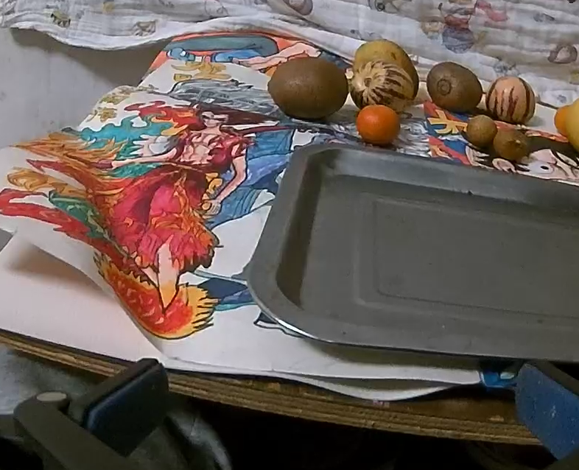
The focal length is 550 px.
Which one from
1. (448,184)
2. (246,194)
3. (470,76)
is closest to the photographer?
(246,194)

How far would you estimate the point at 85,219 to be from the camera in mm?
246

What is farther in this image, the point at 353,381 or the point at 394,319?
the point at 394,319

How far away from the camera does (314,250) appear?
0.27m

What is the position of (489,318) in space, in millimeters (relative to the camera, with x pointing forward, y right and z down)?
(234, 90, 38)

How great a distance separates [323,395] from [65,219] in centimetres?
13.5

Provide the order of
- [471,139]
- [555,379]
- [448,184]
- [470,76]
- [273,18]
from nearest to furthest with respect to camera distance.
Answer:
[555,379]
[448,184]
[471,139]
[470,76]
[273,18]

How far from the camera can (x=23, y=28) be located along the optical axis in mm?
668

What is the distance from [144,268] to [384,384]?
123 mm

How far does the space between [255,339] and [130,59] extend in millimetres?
560

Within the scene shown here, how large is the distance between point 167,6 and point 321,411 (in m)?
0.55

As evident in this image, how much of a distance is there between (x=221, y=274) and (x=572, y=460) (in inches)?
7.89

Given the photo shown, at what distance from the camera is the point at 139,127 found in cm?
36.2

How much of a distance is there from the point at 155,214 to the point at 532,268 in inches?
8.12

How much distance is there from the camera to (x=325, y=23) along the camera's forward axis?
22.77 inches

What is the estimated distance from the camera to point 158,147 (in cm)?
34.7

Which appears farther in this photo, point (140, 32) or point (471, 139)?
point (140, 32)

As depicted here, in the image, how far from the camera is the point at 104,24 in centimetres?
62.0

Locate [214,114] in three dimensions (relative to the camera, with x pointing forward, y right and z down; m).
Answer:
(0.393, -0.056, -0.088)

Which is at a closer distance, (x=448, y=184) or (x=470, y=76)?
(x=448, y=184)

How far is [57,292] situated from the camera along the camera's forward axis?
0.744 feet

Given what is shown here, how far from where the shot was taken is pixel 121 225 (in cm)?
27.6

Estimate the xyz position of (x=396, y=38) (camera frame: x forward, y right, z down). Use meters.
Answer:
(0.567, 0.115, -0.217)
